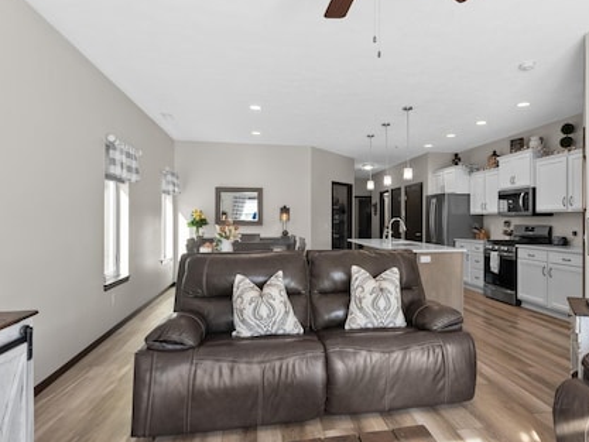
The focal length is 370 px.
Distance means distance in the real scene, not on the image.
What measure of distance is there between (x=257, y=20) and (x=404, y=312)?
8.04 ft

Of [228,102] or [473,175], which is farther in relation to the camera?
[473,175]

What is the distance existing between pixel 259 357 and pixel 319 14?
2335 millimetres

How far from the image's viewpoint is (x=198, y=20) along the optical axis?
9.06 feet

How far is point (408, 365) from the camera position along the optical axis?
7.58 feet

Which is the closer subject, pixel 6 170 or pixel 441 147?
pixel 6 170

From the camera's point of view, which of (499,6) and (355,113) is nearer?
(499,6)

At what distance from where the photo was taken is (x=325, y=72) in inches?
141

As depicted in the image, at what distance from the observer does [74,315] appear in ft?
11.2

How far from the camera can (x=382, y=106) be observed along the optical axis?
4.56 m

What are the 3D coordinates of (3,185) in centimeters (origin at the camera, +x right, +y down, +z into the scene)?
(-176, -22, 251)

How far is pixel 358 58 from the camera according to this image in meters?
3.24

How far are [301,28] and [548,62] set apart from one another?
232 cm

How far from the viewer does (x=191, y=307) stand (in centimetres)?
271

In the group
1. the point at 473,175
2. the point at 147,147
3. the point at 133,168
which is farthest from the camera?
the point at 473,175

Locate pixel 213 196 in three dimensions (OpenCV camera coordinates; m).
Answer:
(-1.47, -0.46, 7.23)

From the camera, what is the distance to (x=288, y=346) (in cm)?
229

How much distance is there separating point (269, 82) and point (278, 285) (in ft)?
7.65

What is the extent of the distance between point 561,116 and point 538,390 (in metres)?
3.91

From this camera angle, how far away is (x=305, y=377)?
224 centimetres

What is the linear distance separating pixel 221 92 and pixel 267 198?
10.5 feet

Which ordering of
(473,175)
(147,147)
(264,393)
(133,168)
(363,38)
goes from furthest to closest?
1. (473,175)
2. (147,147)
3. (133,168)
4. (363,38)
5. (264,393)

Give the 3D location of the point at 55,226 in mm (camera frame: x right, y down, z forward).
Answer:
(-1816, 39, 3111)
